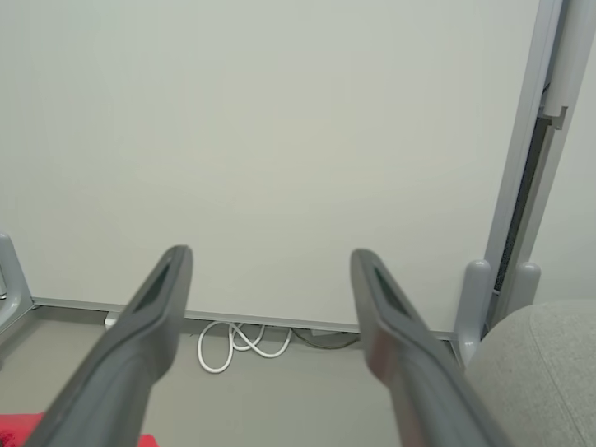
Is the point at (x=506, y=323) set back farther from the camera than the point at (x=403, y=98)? No
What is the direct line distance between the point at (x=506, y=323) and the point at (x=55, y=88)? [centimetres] Approx. 75.7 centimeters
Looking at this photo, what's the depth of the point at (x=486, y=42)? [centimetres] Approx. 56.6 centimeters
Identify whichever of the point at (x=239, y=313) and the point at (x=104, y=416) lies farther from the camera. The point at (x=239, y=313)
